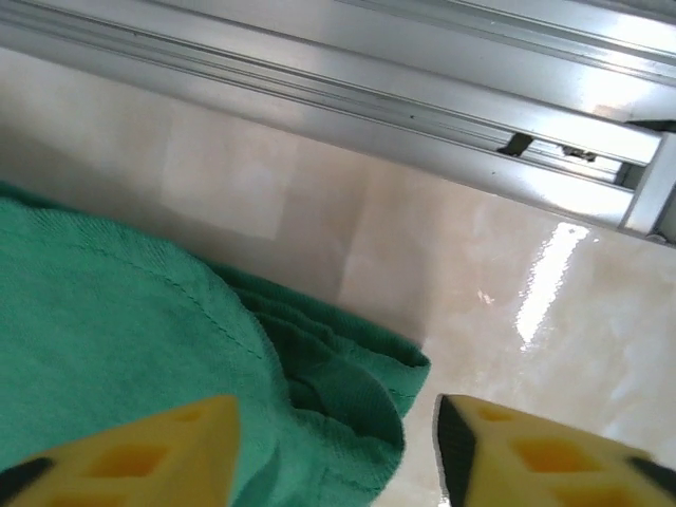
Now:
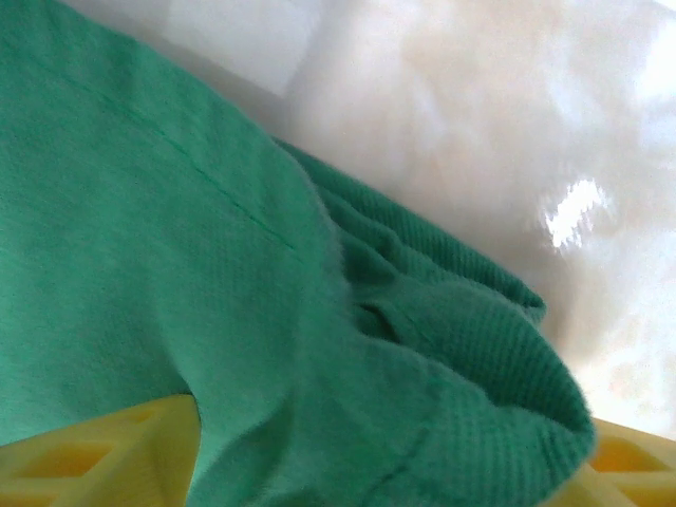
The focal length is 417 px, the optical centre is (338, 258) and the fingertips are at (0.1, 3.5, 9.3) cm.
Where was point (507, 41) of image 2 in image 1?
[380, 210]
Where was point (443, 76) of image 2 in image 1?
[346, 231]
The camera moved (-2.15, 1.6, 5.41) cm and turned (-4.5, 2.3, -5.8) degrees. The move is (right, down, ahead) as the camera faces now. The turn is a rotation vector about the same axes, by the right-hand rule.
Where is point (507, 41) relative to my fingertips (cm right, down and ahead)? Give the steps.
In image 1: (380, 210)
Lens distortion: small
Corrected for the turn = (380, 210) rotated by (4.5, -2.3, 5.8) degrees = (370, 180)
Shift in y = 180 - 41 = 139 px
Pixels from centre = 180 - 258 = -78 px
Depth = (focal length × move down - pixels from centre × move ahead) / shift = (417 × 1.6 - (-78) × 5.41) / 139 = (667.2 - (-421.98)) / 139 = 1089.18 / 139 = 7.8 cm
Right of the camera = (x - centre x) × depth / focal length = (507 - 338) × 7.8 / 417 = 3.2 cm
Down from the camera = (y - centre y) × depth / focal length = (41 - 258) × 7.8 / 417 = -4.1 cm
Offset = (right, down, depth) - fingertips = (3.2, -4.1, 7.8) - (0.1, 3.5, 9.3) = (3.1, -7.6, -1.5) cm
Would the fingertips close on that exact spot? no
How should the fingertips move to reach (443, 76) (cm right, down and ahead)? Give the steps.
In image 1: (346, 231)
Lens distortion: small
Corrected for the turn = (346, 231) rotated by (4.5, -2.3, 5.8) degrees = (334, 198)
Shift in y = 198 - 76 = 122 px
Pixels from centre = 198 - 258 = -60 px
Depth = (focal length × move down - pixels from centre × move ahead) / shift = (417 × 1.6 - (-60) × 5.41) / 122 = (667.2 - (-324.6)) / 122 = 991.8 / 122 = 8.1 cm
Right of the camera = (x - centre x) × depth / focal length = (443 - 338) × 8.1 / 417 = 2.0 cm
Down from the camera = (y - centre y) × depth / focal length = (76 - 258) × 8.1 / 417 = -3.5 cm
Offset = (right, down, depth) - fingertips = (2.0, -3.5, 8.1) - (0.1, 3.5, 9.3) = (1.9, -7.0, -1.2) cm
Would the fingertips close on that exact spot? no
